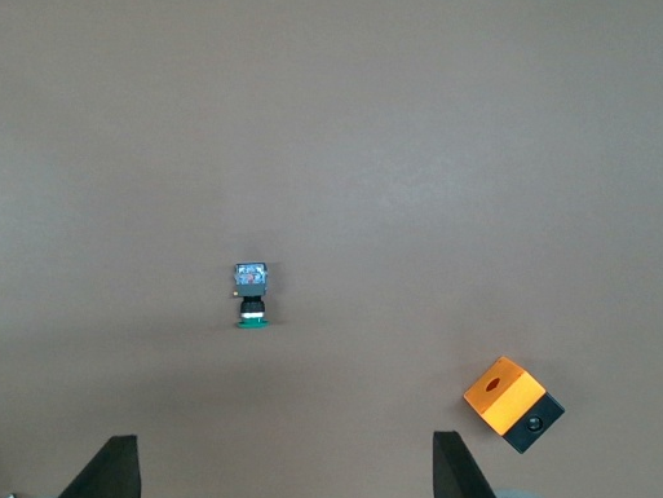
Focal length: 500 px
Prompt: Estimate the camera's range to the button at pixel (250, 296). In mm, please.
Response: 592 millimetres.

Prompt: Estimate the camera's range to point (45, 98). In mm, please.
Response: 605 millimetres.

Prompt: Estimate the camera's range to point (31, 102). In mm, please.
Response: 605 millimetres.

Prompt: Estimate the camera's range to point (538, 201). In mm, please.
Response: 615 millimetres.

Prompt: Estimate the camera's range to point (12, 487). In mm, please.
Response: 620 millimetres.

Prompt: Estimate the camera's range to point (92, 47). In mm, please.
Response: 603 millimetres.

